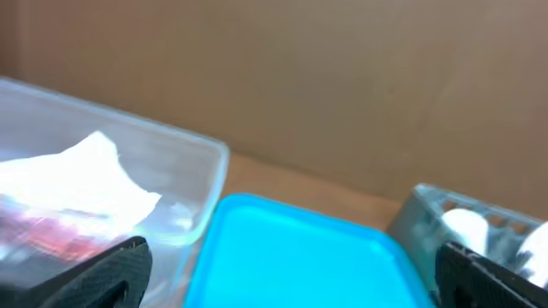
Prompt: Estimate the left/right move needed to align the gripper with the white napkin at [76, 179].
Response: I'd say 23.2cm left.

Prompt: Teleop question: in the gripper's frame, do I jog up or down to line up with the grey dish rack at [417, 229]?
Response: Go down.

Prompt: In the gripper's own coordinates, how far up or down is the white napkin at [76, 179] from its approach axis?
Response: Go 9.6cm down.

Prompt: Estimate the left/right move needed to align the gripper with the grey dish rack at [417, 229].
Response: I'd say 19.8cm right.

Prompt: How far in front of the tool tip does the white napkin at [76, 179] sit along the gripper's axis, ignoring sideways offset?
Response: Approx. 19.6cm.

